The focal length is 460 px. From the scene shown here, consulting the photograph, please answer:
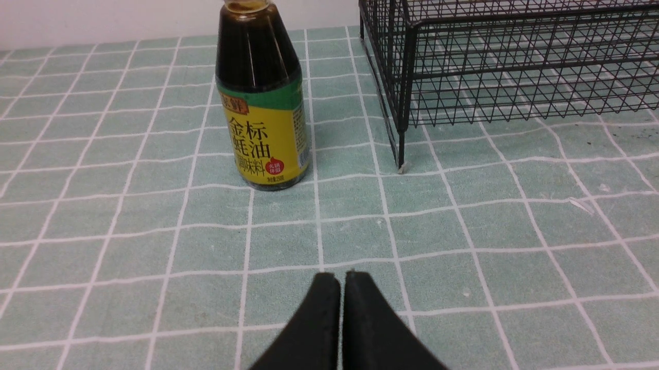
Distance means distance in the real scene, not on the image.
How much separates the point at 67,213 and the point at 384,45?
0.28 meters

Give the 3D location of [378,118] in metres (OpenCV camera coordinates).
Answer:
(0.042, -0.064, 0.413)

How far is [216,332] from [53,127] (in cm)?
27.0

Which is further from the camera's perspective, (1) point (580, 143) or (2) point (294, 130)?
(1) point (580, 143)

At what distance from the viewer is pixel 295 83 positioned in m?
0.30

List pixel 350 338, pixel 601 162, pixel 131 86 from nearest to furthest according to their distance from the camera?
pixel 350 338
pixel 601 162
pixel 131 86

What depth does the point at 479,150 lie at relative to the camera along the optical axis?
0.38 metres

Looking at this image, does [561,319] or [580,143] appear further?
[580,143]

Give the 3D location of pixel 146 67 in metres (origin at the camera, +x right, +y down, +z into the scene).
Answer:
(-0.193, -0.130, 0.488)

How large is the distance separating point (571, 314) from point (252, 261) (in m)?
0.19

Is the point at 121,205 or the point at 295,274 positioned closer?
the point at 295,274

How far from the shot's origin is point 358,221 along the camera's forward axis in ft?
1.05

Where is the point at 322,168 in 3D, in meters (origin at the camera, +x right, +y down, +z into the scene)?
(-0.007, -0.017, 0.362)

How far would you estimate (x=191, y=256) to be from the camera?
0.30m

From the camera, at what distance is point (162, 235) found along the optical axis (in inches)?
12.24

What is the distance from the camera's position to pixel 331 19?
1.809 feet

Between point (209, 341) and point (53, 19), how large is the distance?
45.4 cm

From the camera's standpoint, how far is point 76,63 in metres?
0.50

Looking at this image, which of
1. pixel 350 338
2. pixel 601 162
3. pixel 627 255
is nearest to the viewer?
pixel 350 338

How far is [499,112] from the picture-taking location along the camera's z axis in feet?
1.37

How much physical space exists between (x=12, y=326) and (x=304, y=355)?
25.6cm

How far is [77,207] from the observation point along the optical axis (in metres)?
0.33

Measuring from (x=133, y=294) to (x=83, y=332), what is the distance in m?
0.03
